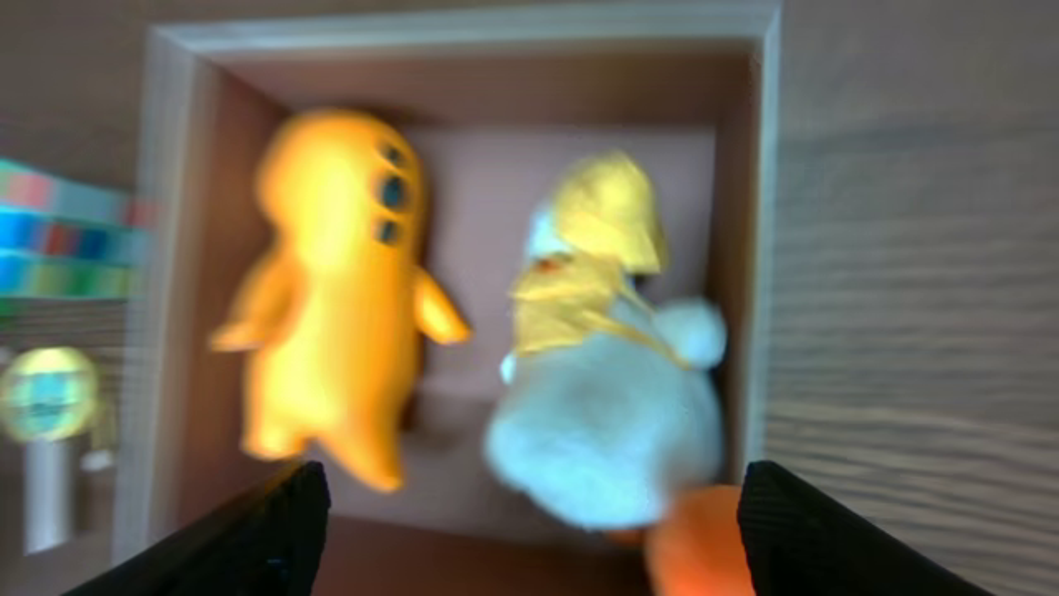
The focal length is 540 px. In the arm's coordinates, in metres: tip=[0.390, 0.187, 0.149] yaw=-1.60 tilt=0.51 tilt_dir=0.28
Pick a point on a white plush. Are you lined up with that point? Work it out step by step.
White plush: pixel (604, 439)
Spot straight below the gripper: (562, 424)
Error right in the picture: about 0.013 m
Error up in the picture: about -0.005 m
Picture right, in the arm's axes = (cos(yaw), sin(yaw)) = (cos(-1.60), sin(-1.60)) = (-0.029, -1.000)
Picture up, in the arm's axes = (-sin(yaw), cos(yaw)) = (1.000, -0.029)
Move = error right * picture right + error up * picture up = 0.013 * (-0.029, -1.000) + (-0.005) * (1.000, -0.029) = (-0.005, -0.013) m
Target = tip + move = (0.390, 0.187) + (-0.005, -0.013) = (0.385, 0.174) m
Distance to move = sqrt((-0.005)^2 + (-0.013)^2) = 0.014 m
Lined up (within 0.02 m)? 0.014 < 0.02, so yes
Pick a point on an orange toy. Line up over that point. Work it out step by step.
Orange toy: pixel (340, 297)
Spot straight below the gripper: (562, 424)
Error right in the picture: about -0.085 m
Error up in the picture: about 0.040 m
Picture right, in the arm's axes = (cos(yaw), sin(yaw)) = (cos(-1.60), sin(-1.60)) = (-0.029, -1.000)
Picture up, in the arm's axes = (-sin(yaw), cos(yaw)) = (1.000, -0.029)
Move = error right * picture right + error up * picture up = -0.085 * (-0.029, -1.000) + 0.040 * (1.000, -0.029) = (0.042, 0.084) m
Target = tip + move = (0.390, 0.187) + (0.042, 0.084) = (0.432, 0.271) m
Distance to move = sqrt(0.042^2 + 0.084^2) = 0.094 m
Lined up before the move (within 0.02 m)? 0.094 >= 0.02, so no
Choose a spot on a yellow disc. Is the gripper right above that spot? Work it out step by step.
Yellow disc: pixel (50, 404)
Spot straight below the gripper: (562, 424)
Error right in the picture: about -0.280 m
Error up in the picture: about -0.015 m (as if seen from straight overhead; perspective puts the point's pixel above the landing spot)
Picture right, in the arm's axes = (cos(yaw), sin(yaw)) = (cos(-1.60), sin(-1.60)) = (-0.029, -1.000)
Picture up, in the arm's axes = (-sin(yaw), cos(yaw)) = (1.000, -0.029)
Move = error right * picture right + error up * picture up = -0.280 * (-0.029, -1.000) + (-0.015) * (1.000, -0.029) = (-0.007, 0.280) m
Target = tip + move = (0.390, 0.187) + (-0.007, 0.280) = (0.383, 0.467) m
Distance to move = sqrt((-0.007)^2 + 0.280^2) = 0.280 m
Lined up (within 0.02 m)? 0.280 >= 0.02, so no
